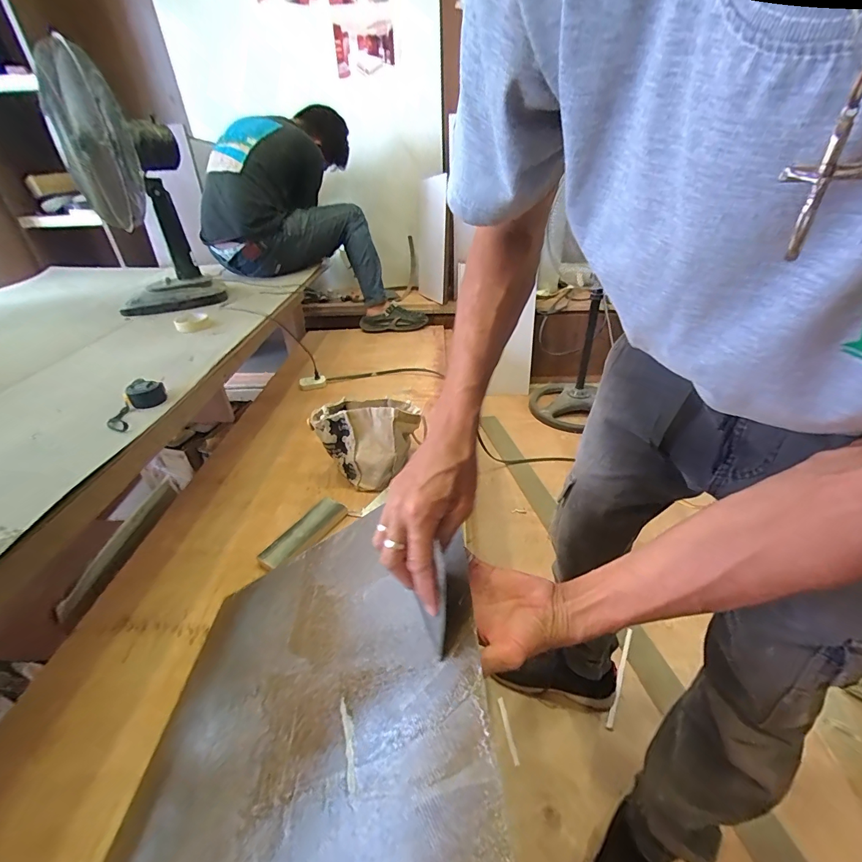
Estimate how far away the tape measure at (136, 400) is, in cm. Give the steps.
Endpoints: (107, 426), (163, 383)
Real size ≈ 12.2 cm
Size in pixels = √((163 − 107)² + (426 − 383)²) = 71 px
Focal length ≈ 390 px
Distance = focal length × real size / size in pixels = 390 × 12.2 / 71 = 67.0 cm
